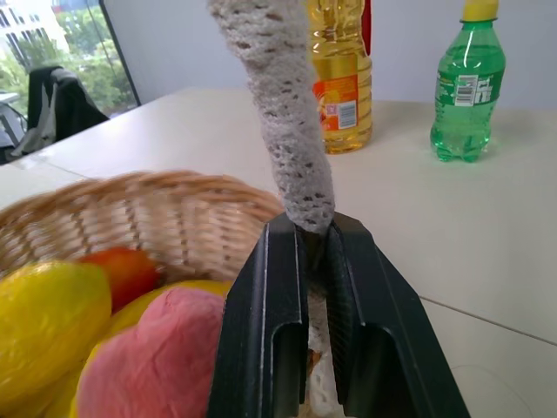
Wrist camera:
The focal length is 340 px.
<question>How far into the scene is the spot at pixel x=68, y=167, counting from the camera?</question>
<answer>approx. 0.560 meters</answer>
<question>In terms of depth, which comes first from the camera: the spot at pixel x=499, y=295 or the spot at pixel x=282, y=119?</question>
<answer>the spot at pixel x=282, y=119</answer>
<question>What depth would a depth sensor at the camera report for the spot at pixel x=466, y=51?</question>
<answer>approx. 0.314 meters</answer>
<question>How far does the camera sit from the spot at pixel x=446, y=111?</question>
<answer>approx. 0.338 meters</answer>
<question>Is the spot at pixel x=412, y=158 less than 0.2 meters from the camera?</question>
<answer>nope</answer>
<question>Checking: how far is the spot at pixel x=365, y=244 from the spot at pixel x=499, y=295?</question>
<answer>approx. 0.206 meters</answer>
